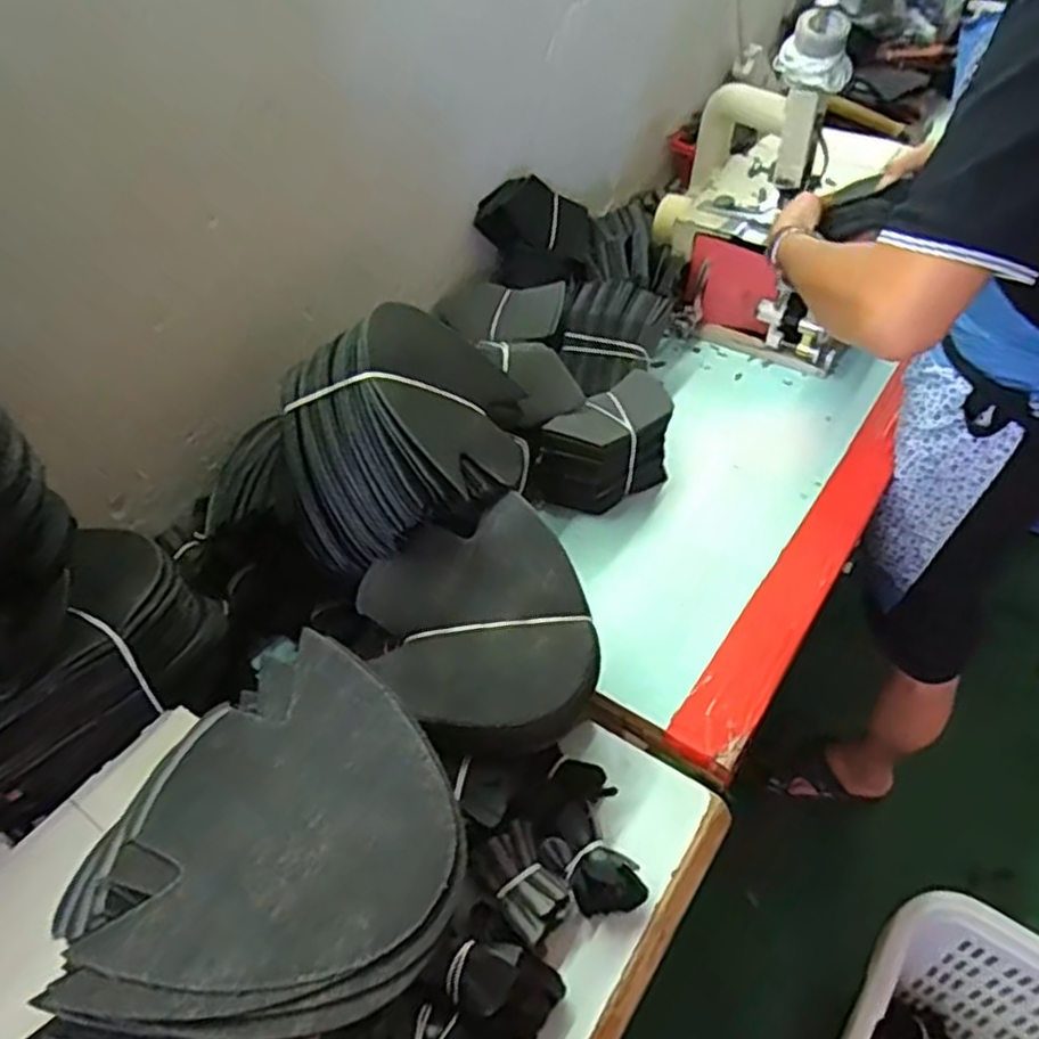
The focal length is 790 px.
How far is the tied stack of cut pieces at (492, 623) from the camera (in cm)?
60.9
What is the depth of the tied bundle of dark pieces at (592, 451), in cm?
83.3
